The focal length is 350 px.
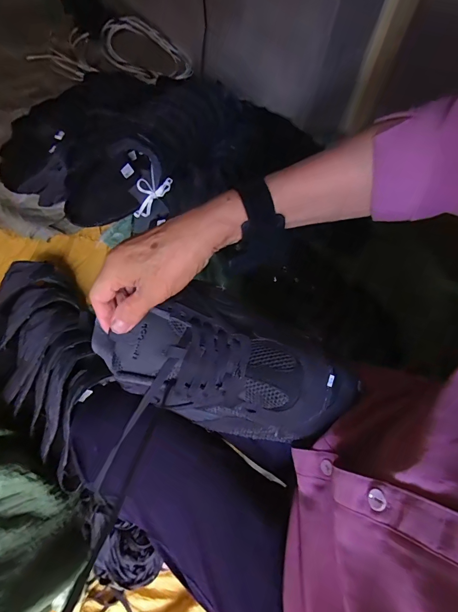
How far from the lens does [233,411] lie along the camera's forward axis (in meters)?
0.332

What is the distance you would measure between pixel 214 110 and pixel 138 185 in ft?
0.931

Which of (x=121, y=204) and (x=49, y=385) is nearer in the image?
(x=49, y=385)

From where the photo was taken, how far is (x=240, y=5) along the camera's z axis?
3.139ft

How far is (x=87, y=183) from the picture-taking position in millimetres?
840

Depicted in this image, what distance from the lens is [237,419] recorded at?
340 millimetres

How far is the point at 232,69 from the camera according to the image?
1.210 m

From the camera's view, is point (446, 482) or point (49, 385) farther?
point (49, 385)

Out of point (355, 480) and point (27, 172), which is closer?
point (355, 480)

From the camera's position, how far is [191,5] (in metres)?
1.090

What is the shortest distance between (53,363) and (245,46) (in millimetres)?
1083

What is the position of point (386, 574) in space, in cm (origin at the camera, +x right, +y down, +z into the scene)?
(9.3, 15.8, 20.6)

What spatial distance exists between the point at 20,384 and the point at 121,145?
1.794 feet

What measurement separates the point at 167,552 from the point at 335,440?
192mm

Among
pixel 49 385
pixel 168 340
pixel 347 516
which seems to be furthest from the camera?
pixel 49 385

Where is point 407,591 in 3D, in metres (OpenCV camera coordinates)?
(0.096, 0.154, 0.189)

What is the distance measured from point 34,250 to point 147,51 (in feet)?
3.059

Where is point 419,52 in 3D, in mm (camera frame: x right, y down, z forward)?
(575, -764, 1056)

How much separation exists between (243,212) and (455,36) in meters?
1.178

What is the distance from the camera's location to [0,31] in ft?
4.187

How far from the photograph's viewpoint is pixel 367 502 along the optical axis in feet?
0.776

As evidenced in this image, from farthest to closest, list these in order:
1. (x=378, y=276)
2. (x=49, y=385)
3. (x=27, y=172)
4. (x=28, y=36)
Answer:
(x=28, y=36), (x=27, y=172), (x=378, y=276), (x=49, y=385)

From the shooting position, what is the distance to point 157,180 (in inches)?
33.40
